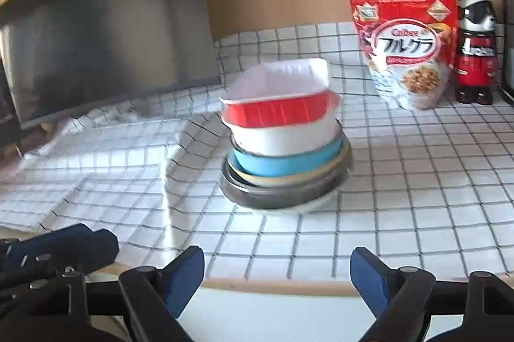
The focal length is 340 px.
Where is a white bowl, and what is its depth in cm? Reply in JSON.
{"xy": [295, 139], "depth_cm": 38.4}
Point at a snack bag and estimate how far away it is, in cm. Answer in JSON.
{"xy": [405, 25], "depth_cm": 60.6}
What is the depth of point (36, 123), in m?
0.920
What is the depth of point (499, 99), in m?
0.633
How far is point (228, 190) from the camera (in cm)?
45.8
